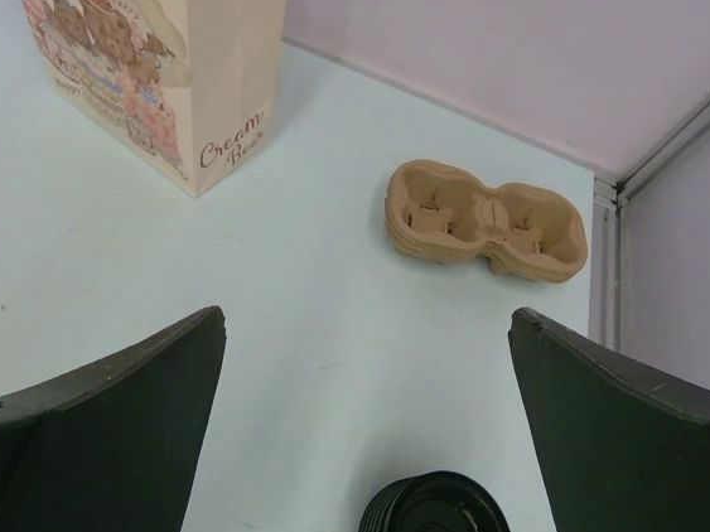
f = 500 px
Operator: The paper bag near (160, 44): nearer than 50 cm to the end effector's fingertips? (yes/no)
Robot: yes
